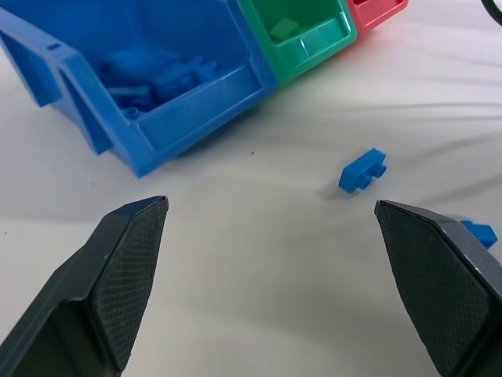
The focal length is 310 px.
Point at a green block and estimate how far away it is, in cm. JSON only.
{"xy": [295, 49], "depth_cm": 24.3}
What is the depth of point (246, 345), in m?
0.126
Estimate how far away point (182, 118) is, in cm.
18.5
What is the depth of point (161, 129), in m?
0.177
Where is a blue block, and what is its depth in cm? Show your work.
Position in the image: (369, 166)
Edge pixels: (342, 188), (385, 154)
Span in pixels = √((385 − 342)² + (188 − 154)²) = 55 px
Physical span ≈ 3.5 cm
Depth = focal length × physical span ÷ span in pixels = 310 × 3.5 ÷ 55 = 19.7 cm
